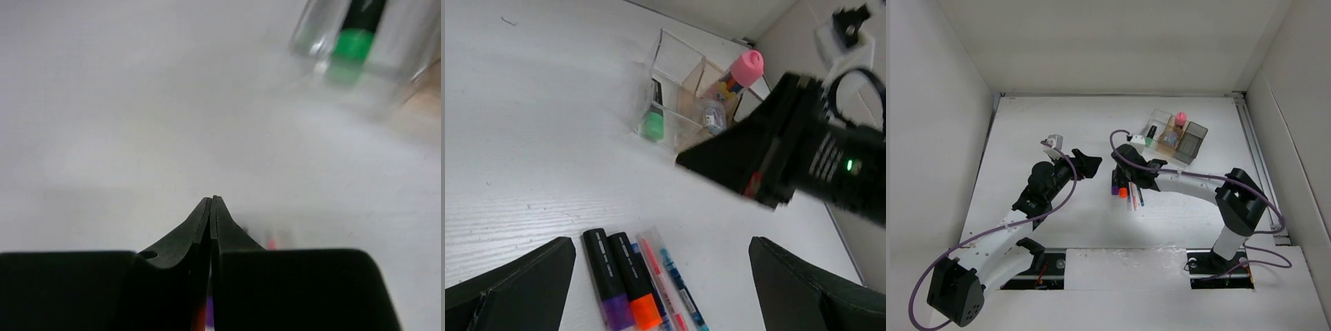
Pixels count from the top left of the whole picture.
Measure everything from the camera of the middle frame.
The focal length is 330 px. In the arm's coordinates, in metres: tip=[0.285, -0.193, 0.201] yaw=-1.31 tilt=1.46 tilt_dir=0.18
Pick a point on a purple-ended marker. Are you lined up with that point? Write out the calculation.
Purple-ended marker: at (606, 283)
Where the gripper would land if it went straight down: (538, 321)
Offset right in the picture ~ 0.054 m
Offset up in the picture ~ 0.040 m
Picture right, in the arm's axes = (cos(yaw), sin(yaw)) = (cos(-1.31), sin(-1.31)) = (0.258, -0.966)
Picture up, in the arm's axes = (-sin(yaw), cos(yaw)) = (0.966, 0.258)
Move = offset right * picture right + offset up * picture up = 0.054 * (0.258, -0.966) + 0.040 * (0.966, 0.258) = (0.053, -0.042) m
New position = tip + move = (0.285, -0.193) + (0.053, -0.042) = (0.338, -0.235) m
Distance to move = sqrt(0.053**2 + (-0.042)**2) = 0.068 m
Lined up (within 0.02 m)? 0.068 >= 0.02, so no
